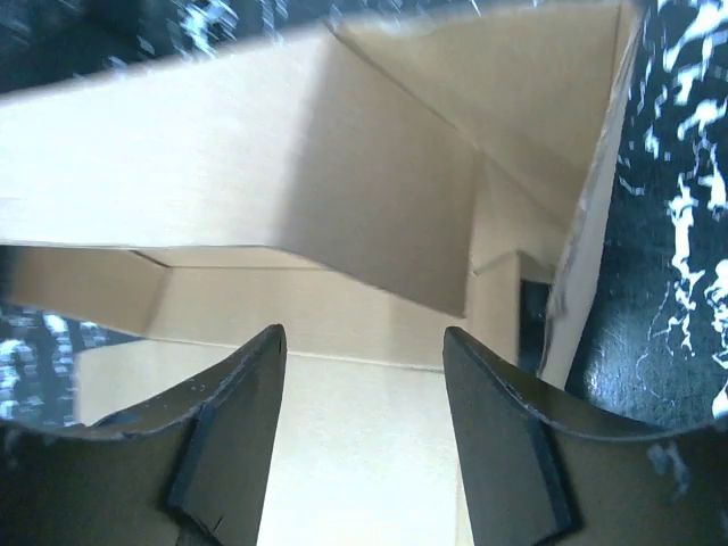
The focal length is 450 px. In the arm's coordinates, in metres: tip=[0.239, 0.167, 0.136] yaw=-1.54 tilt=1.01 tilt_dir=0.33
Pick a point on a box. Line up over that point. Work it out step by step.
Box: at (357, 184)
Going straight down, the gripper lands at: (459, 323)
Gap right in the image: about 0.020 m, after correcting for the viewing angle (in raw pixels, the point is left of the landing spot)
Gap up in the image: about 0.038 m
Image right, in the arm's axes = (cos(yaw), sin(yaw)) = (cos(-1.54), sin(-1.54)) = (0.031, -1.000)
Image up, in the arm's axes = (-sin(yaw), cos(yaw)) = (1.000, 0.031)
Move = gap right * image right + gap up * image up = 0.020 * (0.031, -1.000) + 0.038 * (1.000, 0.031) = (0.039, -0.019) m
Target = tip + move = (0.239, 0.167) + (0.039, -0.019) = (0.278, 0.148) m
Distance to move = sqrt(0.039^2 + (-0.019)^2) = 0.043 m
Lined up before moving (within 0.02 m)? 0.043 >= 0.02, so no
